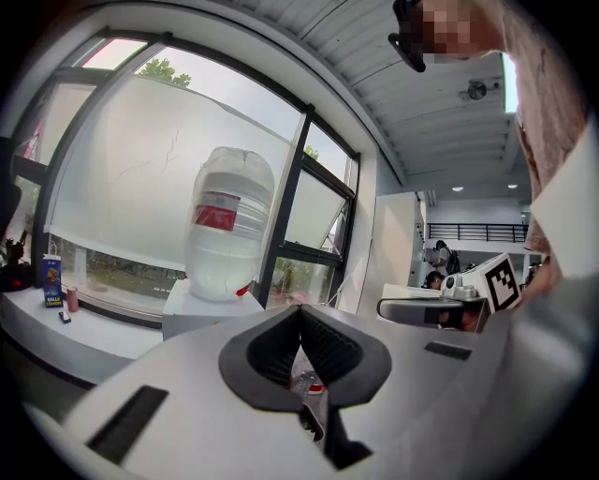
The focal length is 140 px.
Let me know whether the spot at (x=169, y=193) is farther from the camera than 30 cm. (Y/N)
Y.
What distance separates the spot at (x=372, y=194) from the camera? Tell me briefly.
It's 148.4 cm away.
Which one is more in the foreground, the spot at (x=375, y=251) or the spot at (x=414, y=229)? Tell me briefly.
I'd say the spot at (x=414, y=229).
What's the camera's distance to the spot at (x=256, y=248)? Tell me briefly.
Approximately 44.6 cm.
